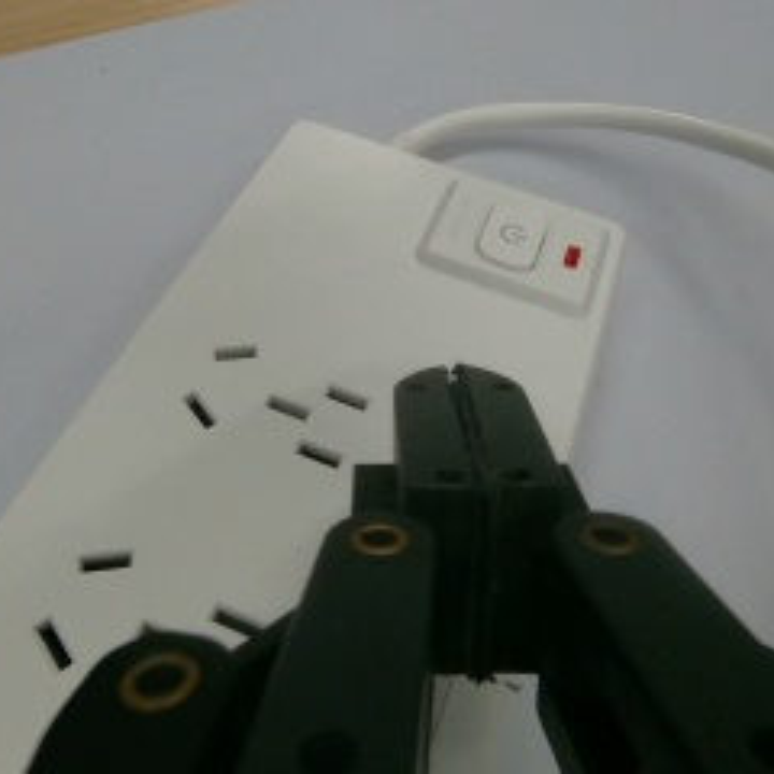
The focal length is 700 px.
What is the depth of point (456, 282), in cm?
14.7
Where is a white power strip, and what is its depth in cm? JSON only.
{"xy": [382, 266], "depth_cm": 14.8}
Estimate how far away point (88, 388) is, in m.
0.154
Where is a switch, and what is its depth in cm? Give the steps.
Position in the image: (514, 227)
Edge pixels: (483, 227), (539, 243)
Size in pixels = sqrt((539 - 483)**2 + (243 - 227)**2) = 58 px
Actual size ~ 1.3 cm
Depth = focal length * actual size / size in pixels = 700 * 1.3 / 58 = 15.7 cm
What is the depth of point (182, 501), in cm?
11.6
